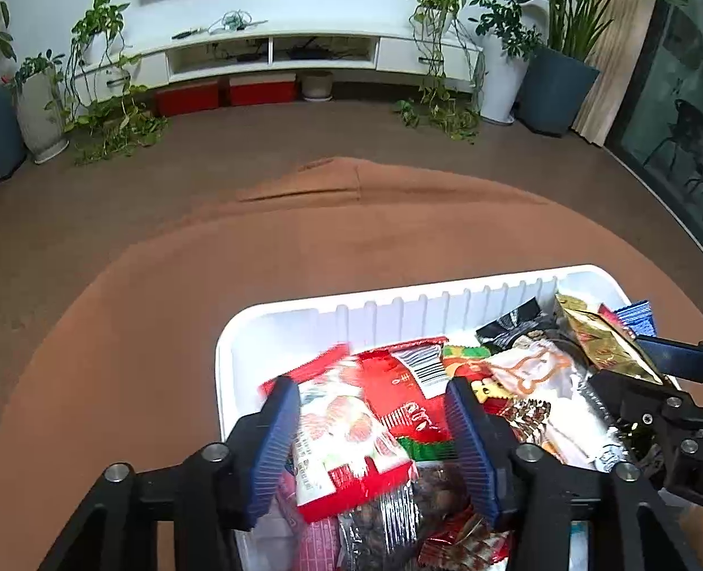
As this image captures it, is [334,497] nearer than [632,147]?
Yes

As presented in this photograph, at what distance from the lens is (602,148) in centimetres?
200.0

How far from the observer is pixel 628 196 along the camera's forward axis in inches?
62.50

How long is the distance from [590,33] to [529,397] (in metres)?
2.309

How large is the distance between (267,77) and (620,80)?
90.53 inches

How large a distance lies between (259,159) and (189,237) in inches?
46.43

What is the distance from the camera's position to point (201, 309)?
8.40 inches

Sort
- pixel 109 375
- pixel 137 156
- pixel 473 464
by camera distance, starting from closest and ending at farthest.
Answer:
1. pixel 473 464
2. pixel 109 375
3. pixel 137 156

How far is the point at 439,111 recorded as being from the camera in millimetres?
1587

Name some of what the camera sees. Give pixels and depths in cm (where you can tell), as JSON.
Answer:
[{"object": "white tray", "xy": [324, 309], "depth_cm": 18.3}, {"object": "red-and-white strawberry packet", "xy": [345, 432]}, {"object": "brown tabletop", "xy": [155, 302], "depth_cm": 21.0}]

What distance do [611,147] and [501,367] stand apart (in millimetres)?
2920

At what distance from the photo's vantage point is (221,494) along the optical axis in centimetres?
6.5

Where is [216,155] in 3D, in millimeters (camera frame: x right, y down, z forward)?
(-557, -533, 1311)

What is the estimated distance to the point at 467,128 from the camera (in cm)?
161.9

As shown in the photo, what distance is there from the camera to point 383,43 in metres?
1.405

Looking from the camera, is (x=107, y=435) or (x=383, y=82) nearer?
(x=107, y=435)

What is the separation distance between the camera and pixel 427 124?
161.2 cm

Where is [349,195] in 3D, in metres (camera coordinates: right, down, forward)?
(-0.002, -0.078, 0.303)
